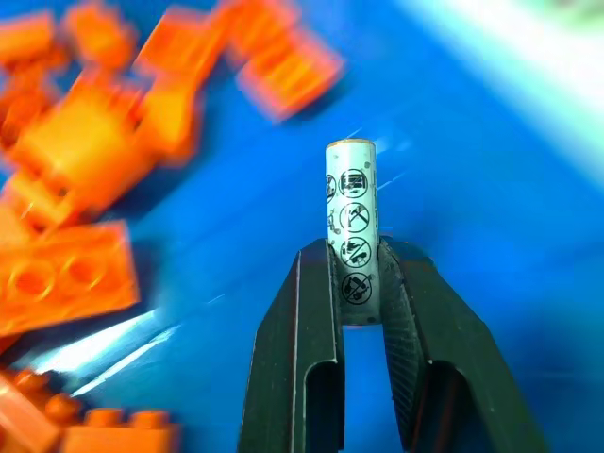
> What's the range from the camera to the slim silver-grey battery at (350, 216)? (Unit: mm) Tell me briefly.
Estimated at 93 millimeters.
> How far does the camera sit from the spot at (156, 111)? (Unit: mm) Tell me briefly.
It's about 161 millimeters away.
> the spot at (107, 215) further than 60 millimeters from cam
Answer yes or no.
Yes.
